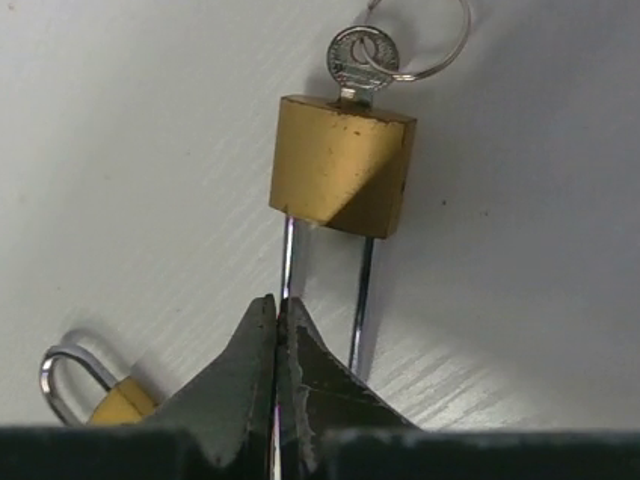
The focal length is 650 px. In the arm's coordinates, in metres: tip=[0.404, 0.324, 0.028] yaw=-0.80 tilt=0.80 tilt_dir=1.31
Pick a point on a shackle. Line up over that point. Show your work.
Shackle: at (360, 302)
Spot straight below the gripper: (308, 289)
Gap right in the image ≈ 0.015 m
Gap up in the image ≈ 0.000 m
Image right, in the arm's axes = (cos(yaw), sin(yaw)) = (cos(-0.80), sin(-0.80)) = (0.697, -0.717)
Image up, in the arm's axes = (-sin(yaw), cos(yaw)) = (0.717, 0.697)
Move = gap right · image right + gap up · image up = 0.015 · (0.697, -0.717) + 0.000 · (0.717, 0.697) = (0.010, -0.011) m
Target = tip + move = (0.404, 0.324) + (0.010, -0.011) = (0.414, 0.313) m
Distance to move = √(0.010² + (-0.011)²) = 0.015 m
Lined up before the move (within 0.02 m)? 0.015 < 0.02, so yes
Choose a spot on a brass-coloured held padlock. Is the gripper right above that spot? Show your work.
Brass-coloured held padlock: at (341, 166)
Spot straight below the gripper: (308, 289)
Gap right in the image ≈ 0.016 m
Gap up in the image ≈ 0.034 m
Image right, in the arm's axes = (cos(yaw), sin(yaw)) = (cos(-0.80), sin(-0.80)) = (0.697, -0.717)
Image up, in the arm's axes = (-sin(yaw), cos(yaw)) = (0.717, 0.697)
Move = gap right · image right + gap up · image up = 0.016 · (0.697, -0.717) + 0.034 · (0.717, 0.697) = (0.036, 0.012) m
Target = tip + move = (0.404, 0.324) + (0.036, 0.012) = (0.440, 0.336) m
Distance to move = √(0.036² + 0.012²) = 0.038 m
Lined up (within 0.02 m)? 0.038 ≥ 0.02, so no
